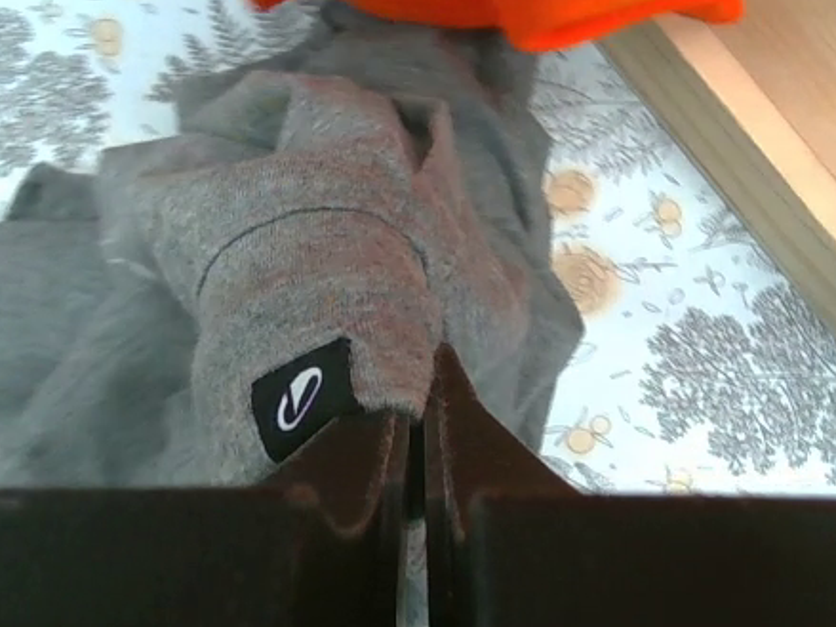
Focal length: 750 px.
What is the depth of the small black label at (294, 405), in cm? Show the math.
True size ~ 1.5 cm
Endpoints: (257, 426), (349, 376)
Size in pixels = sqrt((349 - 257)**2 + (426 - 376)**2) = 105 px
Depth = focal length * true size / size in pixels = 750 * 1.5 / 105 = 10.7 cm
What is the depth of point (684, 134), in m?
0.318
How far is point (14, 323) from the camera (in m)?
0.263
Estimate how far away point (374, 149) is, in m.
0.156
